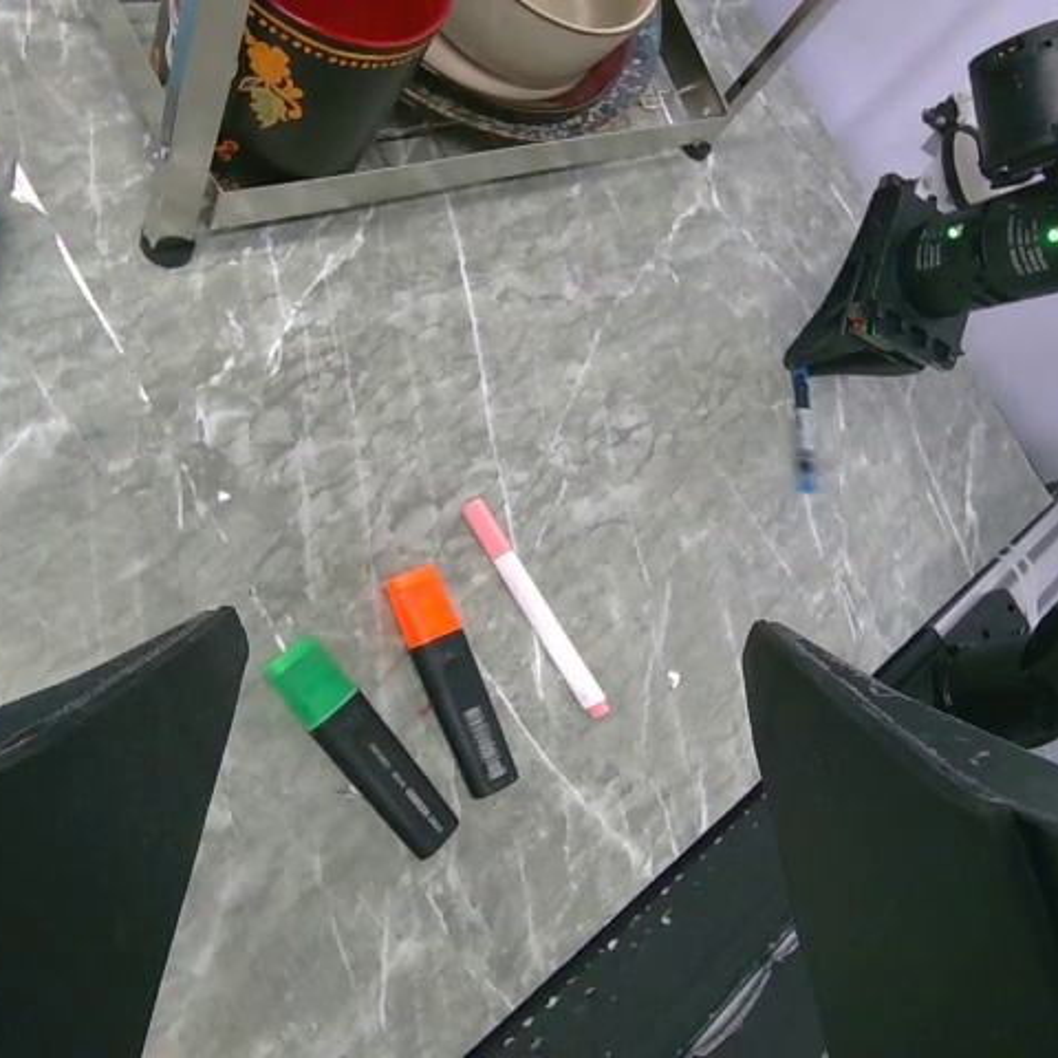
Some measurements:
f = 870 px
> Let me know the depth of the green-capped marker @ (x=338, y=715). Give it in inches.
13.9 inches
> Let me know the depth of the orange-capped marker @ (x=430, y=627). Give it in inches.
15.1 inches
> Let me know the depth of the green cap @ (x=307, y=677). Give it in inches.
13.9 inches
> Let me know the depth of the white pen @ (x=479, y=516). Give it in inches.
16.7 inches
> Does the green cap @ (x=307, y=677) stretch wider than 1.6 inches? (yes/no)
no
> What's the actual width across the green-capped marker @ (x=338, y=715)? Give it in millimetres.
25 millimetres
